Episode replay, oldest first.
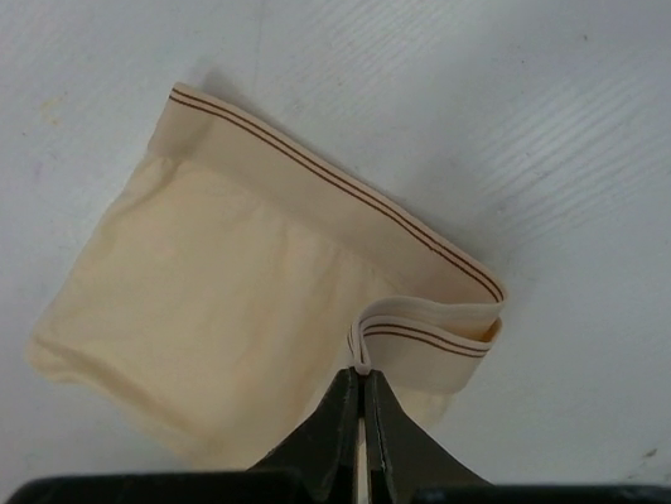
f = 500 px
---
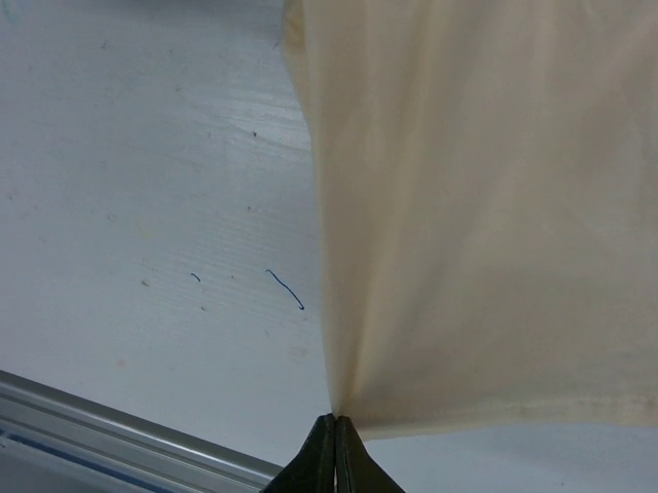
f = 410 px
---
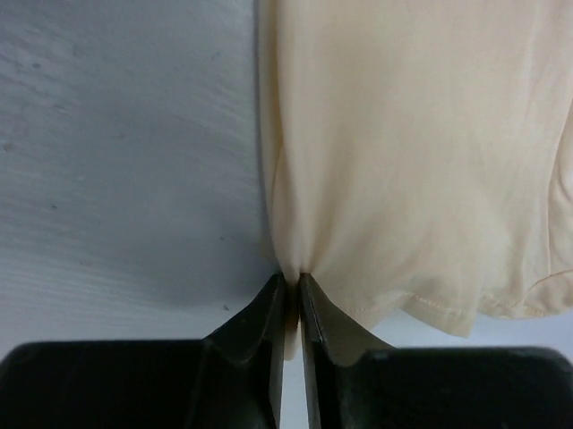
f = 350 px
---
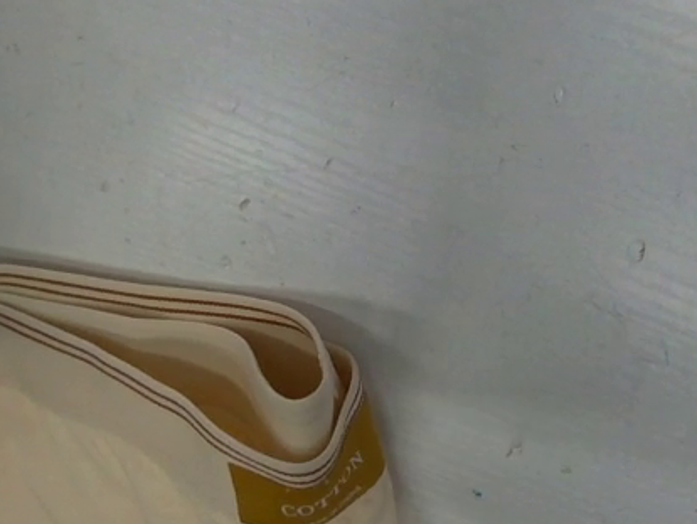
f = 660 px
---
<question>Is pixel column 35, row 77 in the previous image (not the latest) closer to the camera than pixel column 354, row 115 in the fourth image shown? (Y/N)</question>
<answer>Y</answer>
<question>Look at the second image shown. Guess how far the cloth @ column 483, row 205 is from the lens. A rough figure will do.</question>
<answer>around 14 centimetres</answer>
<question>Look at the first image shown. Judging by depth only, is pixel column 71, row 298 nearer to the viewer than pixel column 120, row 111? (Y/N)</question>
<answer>N</answer>
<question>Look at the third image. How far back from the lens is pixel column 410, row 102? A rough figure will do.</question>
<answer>around 13 centimetres</answer>
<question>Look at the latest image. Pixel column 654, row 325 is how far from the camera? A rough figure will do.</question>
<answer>around 14 centimetres</answer>
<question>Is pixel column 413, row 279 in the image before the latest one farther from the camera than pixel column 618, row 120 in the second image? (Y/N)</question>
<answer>Y</answer>
